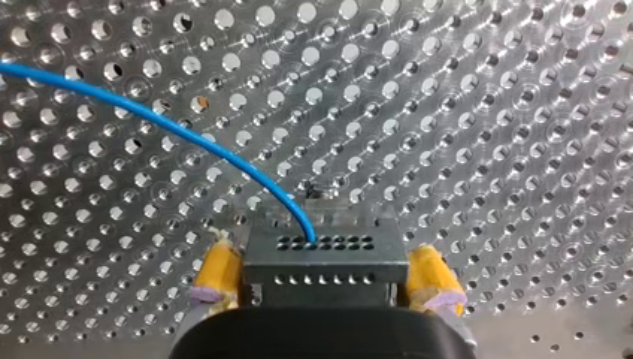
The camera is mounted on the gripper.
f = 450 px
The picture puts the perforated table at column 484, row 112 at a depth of 9.4 in.
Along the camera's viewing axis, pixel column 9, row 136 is 9.6 in out.
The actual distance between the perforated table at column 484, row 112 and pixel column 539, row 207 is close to 2.8 in.
